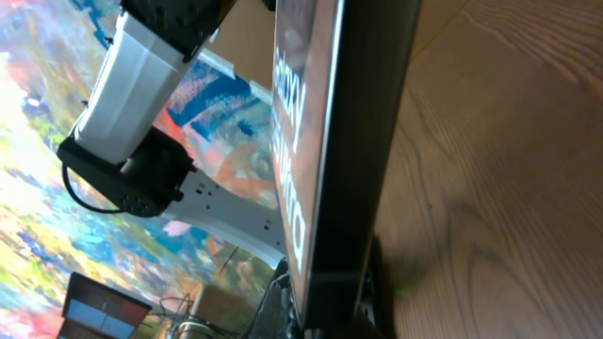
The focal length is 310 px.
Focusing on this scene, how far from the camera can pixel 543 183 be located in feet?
1.199

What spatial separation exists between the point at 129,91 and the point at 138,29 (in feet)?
0.195

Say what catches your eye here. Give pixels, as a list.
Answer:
- phone (353, 141)

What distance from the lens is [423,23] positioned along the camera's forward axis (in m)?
0.781

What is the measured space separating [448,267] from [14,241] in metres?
1.970

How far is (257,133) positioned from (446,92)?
1.937ft

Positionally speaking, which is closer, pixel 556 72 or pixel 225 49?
pixel 556 72

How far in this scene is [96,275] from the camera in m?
1.628

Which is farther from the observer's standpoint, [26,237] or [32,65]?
[26,237]

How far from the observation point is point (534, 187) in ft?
1.220

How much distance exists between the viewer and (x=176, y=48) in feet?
0.882

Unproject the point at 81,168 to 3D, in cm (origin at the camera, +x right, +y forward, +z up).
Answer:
(-23.5, 32.8, 0.0)

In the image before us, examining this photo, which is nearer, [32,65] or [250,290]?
[32,65]

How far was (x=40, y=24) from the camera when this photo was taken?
0.853 meters

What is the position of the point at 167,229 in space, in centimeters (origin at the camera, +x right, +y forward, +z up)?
(-58.7, 136.1, -27.4)

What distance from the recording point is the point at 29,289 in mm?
1782

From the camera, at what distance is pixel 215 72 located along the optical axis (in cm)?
89.8

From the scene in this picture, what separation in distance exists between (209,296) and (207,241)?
37.0 centimetres
